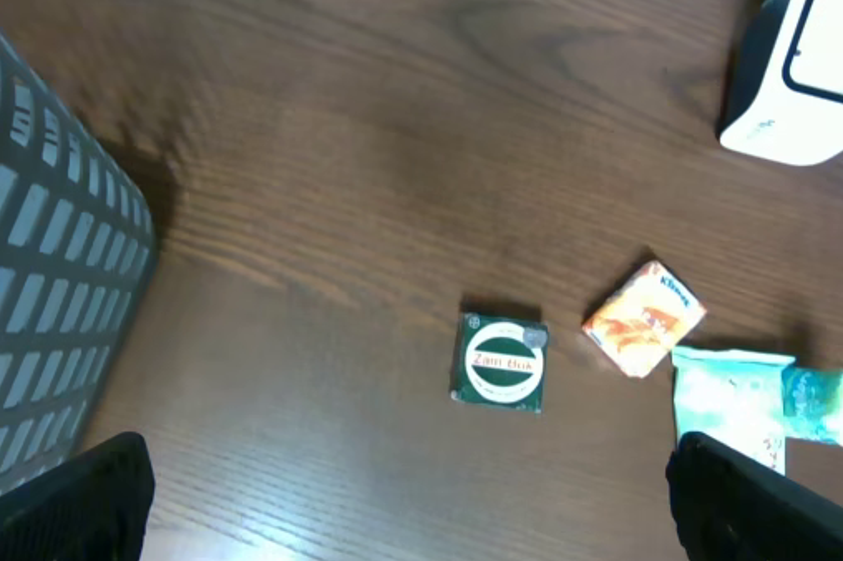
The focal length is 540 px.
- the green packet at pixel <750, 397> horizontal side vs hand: right
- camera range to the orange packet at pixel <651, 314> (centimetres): 38.9
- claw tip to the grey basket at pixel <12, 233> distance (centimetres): 20.0
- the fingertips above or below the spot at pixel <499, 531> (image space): above
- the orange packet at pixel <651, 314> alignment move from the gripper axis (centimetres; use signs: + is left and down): (-17.9, 12.6)
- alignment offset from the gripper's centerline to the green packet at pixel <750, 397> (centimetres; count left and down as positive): (-24.9, 17.7)
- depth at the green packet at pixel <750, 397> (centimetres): 38.4
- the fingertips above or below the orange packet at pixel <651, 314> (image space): below
